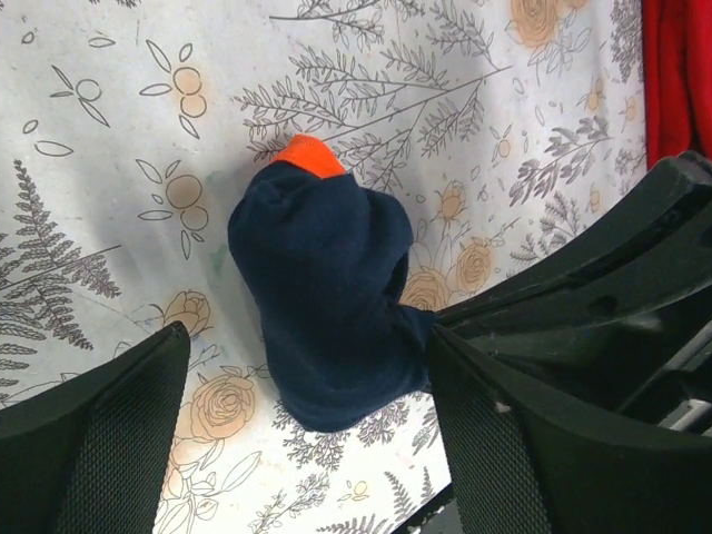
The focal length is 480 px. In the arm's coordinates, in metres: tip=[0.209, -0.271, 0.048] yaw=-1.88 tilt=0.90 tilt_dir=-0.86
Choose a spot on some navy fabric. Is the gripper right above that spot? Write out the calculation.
Navy fabric: at (318, 230)
Going straight down, the gripper lands at: (309, 332)
Gap right in the picture: about -0.002 m
Gap up in the picture: about 0.032 m
Picture right, in the arm's axes = (cos(yaw), sin(yaw)) = (cos(-1.88), sin(-1.88)) = (-0.304, -0.953)
Picture up, in the arm's axes = (-sin(yaw), cos(yaw)) = (0.953, -0.304)
Move = gap right * picture right + gap up * picture up = -0.002 * (-0.304, -0.953) + 0.032 * (0.953, -0.304) = (0.031, -0.008) m
Target = tip + move = (0.209, -0.271) + (0.031, -0.008) = (0.240, -0.279) m
Distance to move = sqrt(0.031^2 + (-0.008)^2) = 0.032 m
Lined up (within 0.02 m)? 0.032 >= 0.02, so no
